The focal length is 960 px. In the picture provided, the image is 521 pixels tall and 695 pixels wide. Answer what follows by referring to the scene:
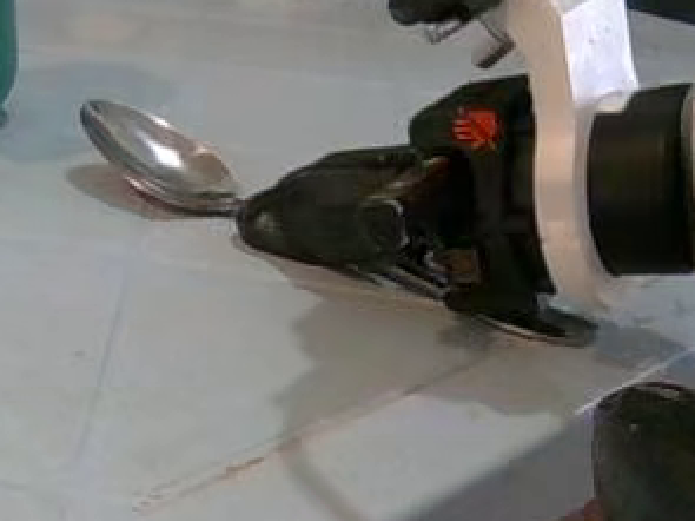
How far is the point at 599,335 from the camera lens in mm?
283

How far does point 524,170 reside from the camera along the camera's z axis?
0.258 m

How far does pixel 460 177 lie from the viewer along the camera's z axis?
271 mm

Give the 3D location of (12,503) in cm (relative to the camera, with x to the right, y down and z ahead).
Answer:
(-7.0, 5.1, 19.2)

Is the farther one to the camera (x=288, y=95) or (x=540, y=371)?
(x=288, y=95)

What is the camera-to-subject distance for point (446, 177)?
27.1 centimetres

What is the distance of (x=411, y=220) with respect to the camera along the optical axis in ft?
0.870

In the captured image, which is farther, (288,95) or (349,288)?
(288,95)

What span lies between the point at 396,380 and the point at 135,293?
0.082 metres

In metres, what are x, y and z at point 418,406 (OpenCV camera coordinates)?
(0.017, 0.037, 0.242)

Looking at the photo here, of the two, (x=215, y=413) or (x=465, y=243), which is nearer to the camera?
(x=215, y=413)

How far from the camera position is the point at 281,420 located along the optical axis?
230mm

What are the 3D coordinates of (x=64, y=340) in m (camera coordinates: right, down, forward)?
(-0.076, 0.021, 0.249)

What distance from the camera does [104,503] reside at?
0.196 meters

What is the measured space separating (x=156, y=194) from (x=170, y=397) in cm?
11.9

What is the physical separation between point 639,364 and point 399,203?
0.079 metres

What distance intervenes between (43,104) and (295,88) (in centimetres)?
12.2

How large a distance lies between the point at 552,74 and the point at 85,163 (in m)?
0.190

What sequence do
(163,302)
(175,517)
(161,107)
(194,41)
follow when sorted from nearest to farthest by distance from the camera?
1. (175,517)
2. (163,302)
3. (161,107)
4. (194,41)

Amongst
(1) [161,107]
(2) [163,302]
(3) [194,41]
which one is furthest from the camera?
(3) [194,41]

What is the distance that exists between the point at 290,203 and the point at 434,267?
0.159ft

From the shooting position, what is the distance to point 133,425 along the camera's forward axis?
0.724ft

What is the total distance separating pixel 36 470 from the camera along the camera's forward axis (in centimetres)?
20.2
